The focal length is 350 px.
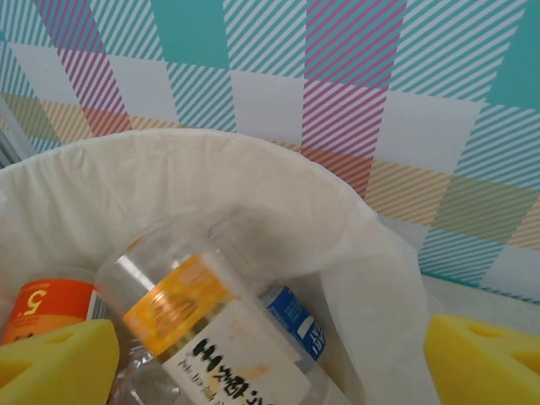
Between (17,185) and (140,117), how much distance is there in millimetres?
313

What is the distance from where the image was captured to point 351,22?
325 mm

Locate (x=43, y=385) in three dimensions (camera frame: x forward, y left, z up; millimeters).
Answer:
(63, 42, -34)

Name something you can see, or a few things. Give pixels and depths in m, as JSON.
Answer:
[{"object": "orange-label bottle", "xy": [206, 332], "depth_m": 0.164}]

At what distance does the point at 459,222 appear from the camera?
434mm

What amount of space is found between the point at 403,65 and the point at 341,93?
67mm

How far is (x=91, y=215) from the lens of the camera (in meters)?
0.254

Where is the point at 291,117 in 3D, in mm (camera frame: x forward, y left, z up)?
(417, -25, 101)

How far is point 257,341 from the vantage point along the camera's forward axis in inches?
6.64

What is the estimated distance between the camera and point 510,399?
63 millimetres

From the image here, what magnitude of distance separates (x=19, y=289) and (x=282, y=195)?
19.0cm

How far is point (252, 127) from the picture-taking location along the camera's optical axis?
44.5cm

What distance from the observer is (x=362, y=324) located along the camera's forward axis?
153 mm

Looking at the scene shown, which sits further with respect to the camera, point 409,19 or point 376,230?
point 409,19

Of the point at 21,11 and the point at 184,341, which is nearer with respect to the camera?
the point at 184,341

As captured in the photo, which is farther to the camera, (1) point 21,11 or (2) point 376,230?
(1) point 21,11

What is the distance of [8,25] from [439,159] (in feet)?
1.912

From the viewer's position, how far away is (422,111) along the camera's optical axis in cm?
35.8
